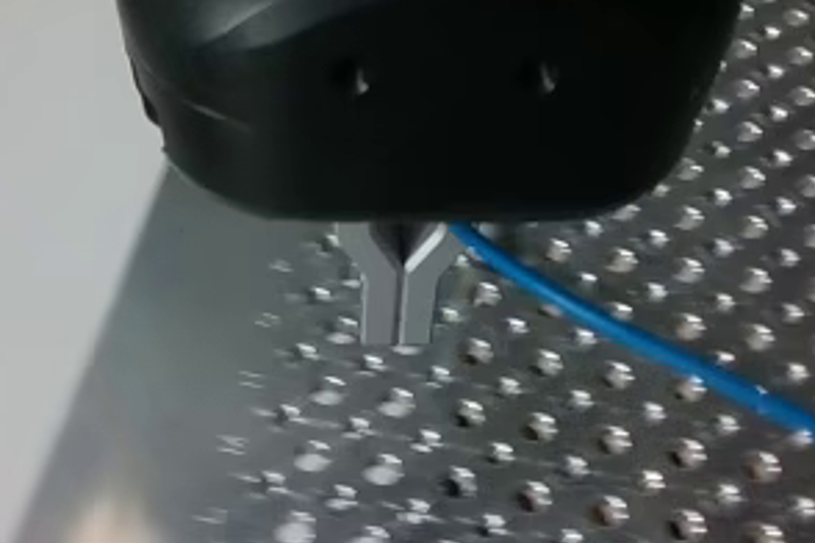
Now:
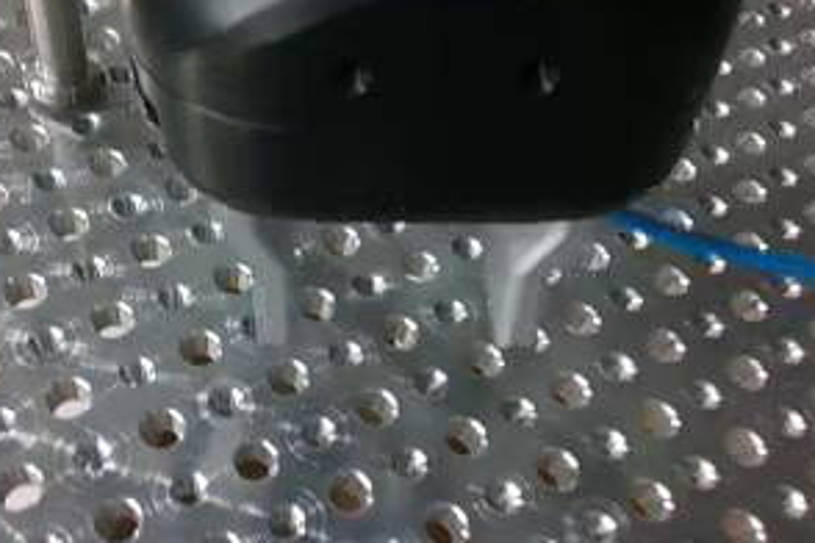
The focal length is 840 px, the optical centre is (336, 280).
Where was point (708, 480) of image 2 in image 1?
out of view
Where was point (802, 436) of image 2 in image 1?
out of view
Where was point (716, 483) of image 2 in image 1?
out of view
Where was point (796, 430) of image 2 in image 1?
out of view
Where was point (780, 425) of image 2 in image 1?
out of view
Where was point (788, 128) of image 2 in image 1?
out of view
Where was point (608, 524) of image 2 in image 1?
out of view
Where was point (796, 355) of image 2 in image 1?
out of view
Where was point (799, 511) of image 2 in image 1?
out of view
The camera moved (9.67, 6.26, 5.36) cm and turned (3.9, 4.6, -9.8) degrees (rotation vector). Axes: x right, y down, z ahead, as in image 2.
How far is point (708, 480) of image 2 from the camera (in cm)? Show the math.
In image 1: out of view, so can't triangulate
Depth: about 18.2 cm
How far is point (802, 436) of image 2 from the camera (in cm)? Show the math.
In image 1: out of view, so can't triangulate
Depth: about 19.2 cm
